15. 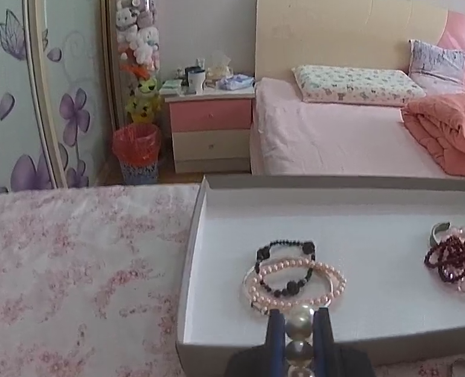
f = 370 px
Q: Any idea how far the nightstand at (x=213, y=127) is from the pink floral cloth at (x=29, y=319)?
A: 5.8 ft
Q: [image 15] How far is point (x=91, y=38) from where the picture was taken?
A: 5.9 ft
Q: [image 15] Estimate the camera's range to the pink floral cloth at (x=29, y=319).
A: 0.8 ft
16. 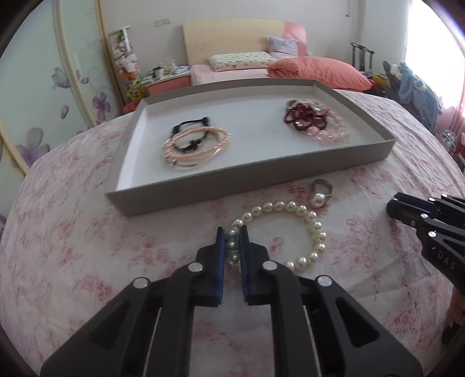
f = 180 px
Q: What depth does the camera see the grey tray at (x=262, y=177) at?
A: 0.5 ft
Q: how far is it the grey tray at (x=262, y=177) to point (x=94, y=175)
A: 0.7 ft
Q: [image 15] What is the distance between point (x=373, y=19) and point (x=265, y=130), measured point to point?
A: 3.7 ft
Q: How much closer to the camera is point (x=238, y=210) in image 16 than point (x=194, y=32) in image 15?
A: 6.3 ft
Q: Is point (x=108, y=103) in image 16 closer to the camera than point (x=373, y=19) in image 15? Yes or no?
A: Yes
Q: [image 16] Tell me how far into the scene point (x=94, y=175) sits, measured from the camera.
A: 0.6 ft
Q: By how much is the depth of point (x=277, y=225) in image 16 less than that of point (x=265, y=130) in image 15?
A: 4.5 ft
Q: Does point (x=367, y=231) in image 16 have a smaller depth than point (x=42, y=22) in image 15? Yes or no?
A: Yes
